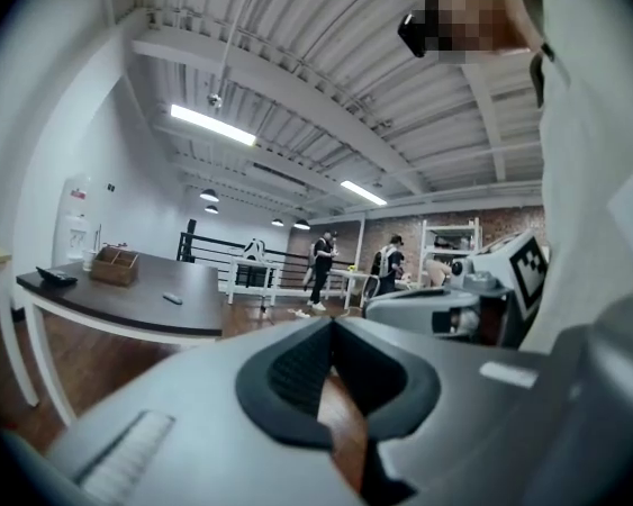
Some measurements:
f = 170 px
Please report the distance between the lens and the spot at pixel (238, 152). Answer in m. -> 2.74 metres
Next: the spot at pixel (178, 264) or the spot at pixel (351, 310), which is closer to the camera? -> the spot at pixel (178, 264)
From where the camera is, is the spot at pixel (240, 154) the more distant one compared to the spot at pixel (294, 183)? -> no
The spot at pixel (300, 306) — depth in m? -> 3.24 metres
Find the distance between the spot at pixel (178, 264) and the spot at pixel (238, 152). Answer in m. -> 2.55 metres
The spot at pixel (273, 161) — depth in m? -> 3.11 metres
